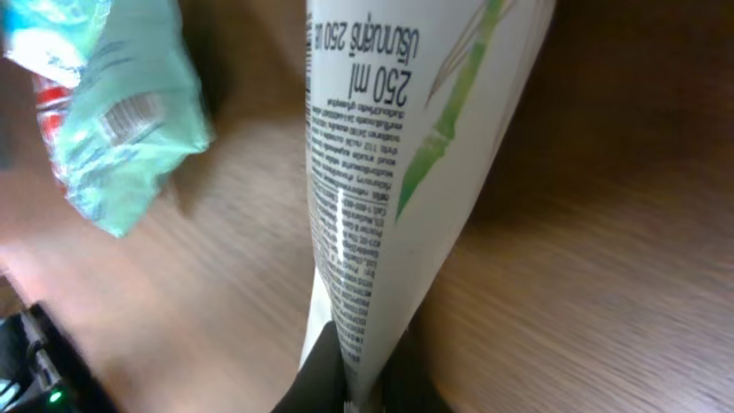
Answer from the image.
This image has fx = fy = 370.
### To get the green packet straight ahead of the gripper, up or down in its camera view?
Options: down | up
up

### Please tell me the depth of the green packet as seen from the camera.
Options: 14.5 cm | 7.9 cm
14.5 cm

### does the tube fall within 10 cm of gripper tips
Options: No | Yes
Yes

